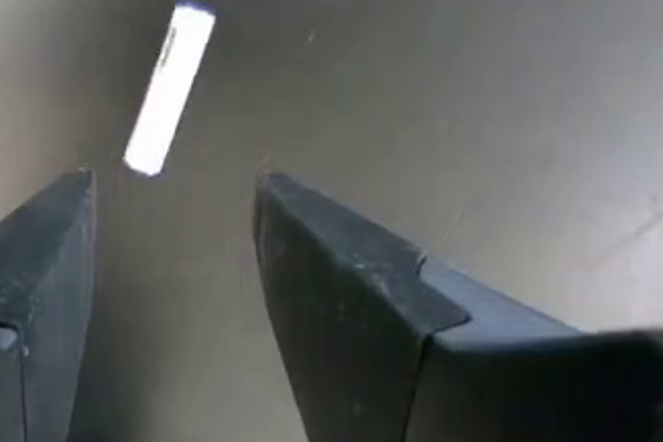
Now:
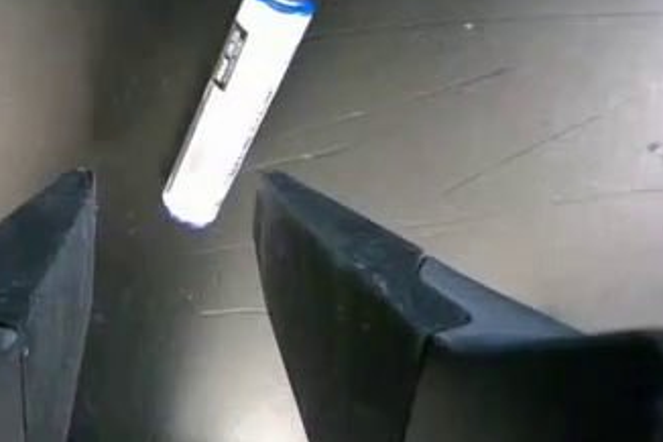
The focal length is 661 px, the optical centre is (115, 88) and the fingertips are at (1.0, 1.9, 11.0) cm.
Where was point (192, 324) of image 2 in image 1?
[174, 327]
